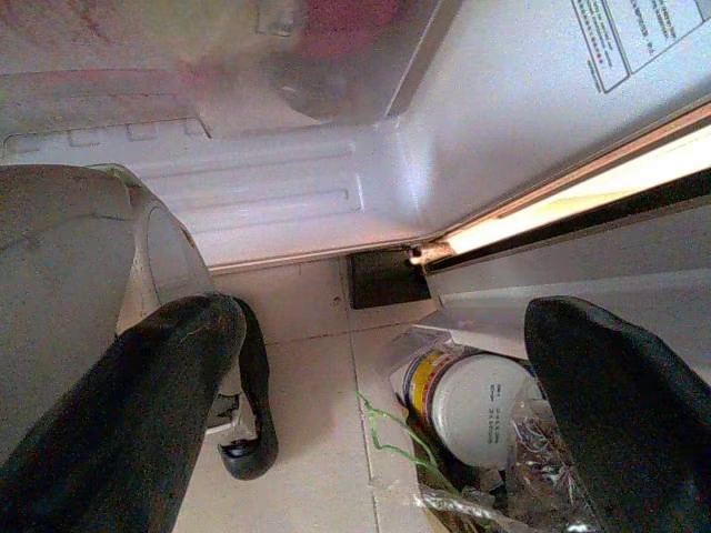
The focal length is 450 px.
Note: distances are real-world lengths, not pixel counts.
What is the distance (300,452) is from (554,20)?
21.76 inches

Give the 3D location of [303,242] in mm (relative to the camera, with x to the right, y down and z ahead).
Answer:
(-51, -18, 453)

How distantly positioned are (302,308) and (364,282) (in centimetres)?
9.0

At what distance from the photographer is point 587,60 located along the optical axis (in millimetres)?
194

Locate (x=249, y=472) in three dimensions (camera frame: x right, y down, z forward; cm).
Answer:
(-12.7, 25.5, 54.0)

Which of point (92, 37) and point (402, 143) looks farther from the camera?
point (402, 143)

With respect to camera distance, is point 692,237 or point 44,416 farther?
point 692,237

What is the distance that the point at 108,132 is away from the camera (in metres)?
0.429

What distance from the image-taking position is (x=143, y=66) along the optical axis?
1.060 feet

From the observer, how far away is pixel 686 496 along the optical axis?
61mm

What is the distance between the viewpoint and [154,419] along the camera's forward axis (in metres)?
0.065

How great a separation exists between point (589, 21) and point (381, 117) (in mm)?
265

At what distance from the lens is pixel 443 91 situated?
1.178 feet

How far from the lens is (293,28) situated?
0.936 ft

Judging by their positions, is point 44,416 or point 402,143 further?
point 402,143

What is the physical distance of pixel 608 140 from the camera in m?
0.198

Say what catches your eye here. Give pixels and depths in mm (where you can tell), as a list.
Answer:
- tile floor (310, 444): 591 mm
- white container (472, 405)

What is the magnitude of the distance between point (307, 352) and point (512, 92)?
0.429 m
